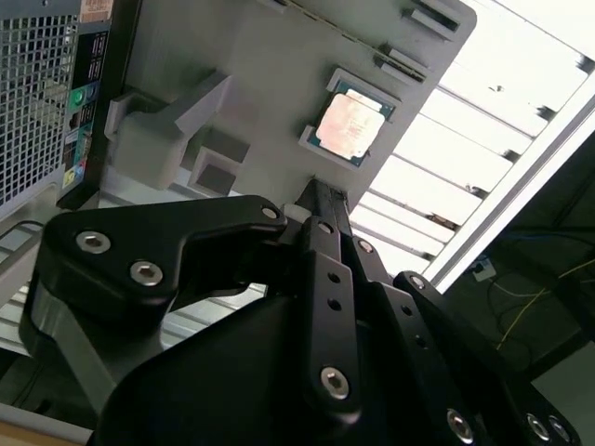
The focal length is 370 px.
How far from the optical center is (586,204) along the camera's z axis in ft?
3.84

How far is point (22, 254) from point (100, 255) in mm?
230

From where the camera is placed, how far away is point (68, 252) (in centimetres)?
6.6

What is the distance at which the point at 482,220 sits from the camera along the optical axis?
341mm

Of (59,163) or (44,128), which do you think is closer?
(44,128)

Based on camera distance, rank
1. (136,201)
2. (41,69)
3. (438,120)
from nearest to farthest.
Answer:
(41,69) → (438,120) → (136,201)

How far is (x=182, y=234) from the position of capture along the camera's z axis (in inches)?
3.37

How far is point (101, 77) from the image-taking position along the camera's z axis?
0.908 feet

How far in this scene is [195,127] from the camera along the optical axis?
0.761 feet

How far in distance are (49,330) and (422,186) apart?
0.31 meters

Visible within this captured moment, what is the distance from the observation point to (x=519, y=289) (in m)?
1.40

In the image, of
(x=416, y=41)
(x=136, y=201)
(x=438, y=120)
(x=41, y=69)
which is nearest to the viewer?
(x=41, y=69)

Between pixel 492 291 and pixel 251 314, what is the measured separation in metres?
1.56

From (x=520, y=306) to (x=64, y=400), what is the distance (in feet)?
7.49

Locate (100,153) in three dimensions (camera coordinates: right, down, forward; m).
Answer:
(-0.165, -0.057, 0.309)

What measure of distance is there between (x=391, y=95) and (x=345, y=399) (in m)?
0.26

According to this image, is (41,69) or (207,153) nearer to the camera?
(41,69)

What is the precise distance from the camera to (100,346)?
65mm

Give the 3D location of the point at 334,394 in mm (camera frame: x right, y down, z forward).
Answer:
(6, 29, 60)

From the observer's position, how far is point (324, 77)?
278 mm

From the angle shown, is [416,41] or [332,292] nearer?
[332,292]

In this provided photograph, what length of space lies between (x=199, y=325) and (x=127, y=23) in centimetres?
31.8

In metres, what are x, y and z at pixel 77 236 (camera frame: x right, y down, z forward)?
(-0.042, 0.003, 0.071)
